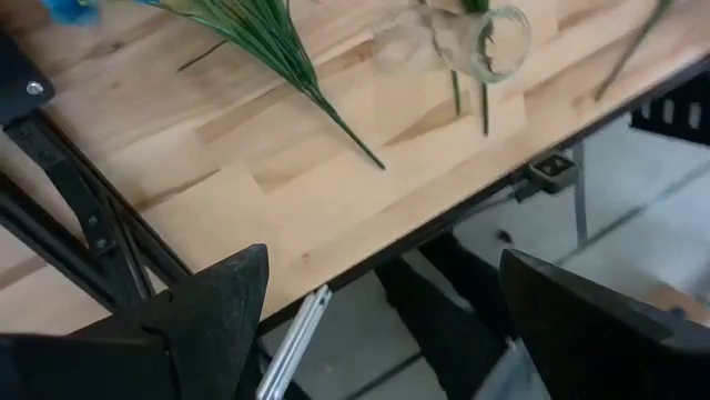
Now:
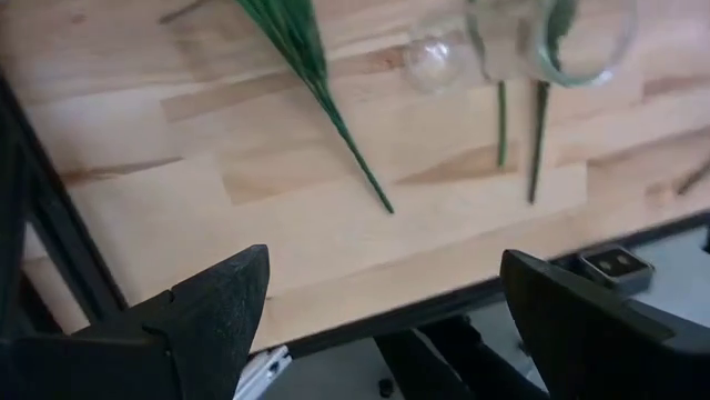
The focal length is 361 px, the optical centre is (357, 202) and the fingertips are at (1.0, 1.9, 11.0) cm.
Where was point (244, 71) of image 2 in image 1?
[251, 91]
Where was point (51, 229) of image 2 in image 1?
[139, 244]
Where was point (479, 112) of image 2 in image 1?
[436, 76]
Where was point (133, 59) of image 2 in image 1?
[165, 104]
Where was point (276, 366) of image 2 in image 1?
[323, 300]
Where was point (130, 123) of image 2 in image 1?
[174, 154]
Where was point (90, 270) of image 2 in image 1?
[174, 267]
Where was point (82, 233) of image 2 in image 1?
[161, 243]
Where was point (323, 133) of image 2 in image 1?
[321, 123]
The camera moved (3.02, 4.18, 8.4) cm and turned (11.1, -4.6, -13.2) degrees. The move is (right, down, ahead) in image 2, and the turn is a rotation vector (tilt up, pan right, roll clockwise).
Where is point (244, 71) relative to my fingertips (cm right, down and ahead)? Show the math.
In image 1: (251, 91)
Lens distortion: small
Without the rotation = (251, 91) rotated by (-11.1, 4.6, 13.2) degrees = (304, 148)
Disparity in y = 148 - 71 = 77 px
Pixels from centre = 148 - 202 = -54 px
Depth = (focal length * move down - pixels from centre * move ahead) / disparity = (361 * 4.18 - (-54) * 8.4) / 77 = (1508.98 - (-453.6)) / 77 = 1962.58 / 77 = 25.5 cm
Right of the camera: about -8.1 cm
Down from the camera: about -9.4 cm
Offset = (right, down, depth) - fingertips = (-8.1, -9.4, 25.5) - (1.0, 1.9, 11.0) = (-9.1, -11.3, 14.5) cm
Between the fingers? no
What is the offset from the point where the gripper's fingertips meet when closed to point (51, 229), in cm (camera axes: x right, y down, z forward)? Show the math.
In image 1: (139, 244)
Lens distortion: small
Without the rotation = (139, 244) rotated by (-11.1, 4.6, 13.2) degrees = (160, 265)
Disparity in x = 160 - 51 = 109 px
Pixels from centre = 160 - 357 = -197 px
Depth = (focal length * move right - pixels from centre * move ahead) / disparity = (361 * 3.02 - (-197) * 8.4) / 109 = (1090.22 - (-1654.8)) / 109 = 2745.02 / 109 = 25.2 cm
Right of the camera: about -21.7 cm
Down from the camera: about 1.9 cm
Offset = (right, down, depth) - fingertips = (-21.7, 1.9, 25.2) - (1.0, 1.9, 11.0) = (-22.7, 0.0, 14.2) cm
Between the fingers? no
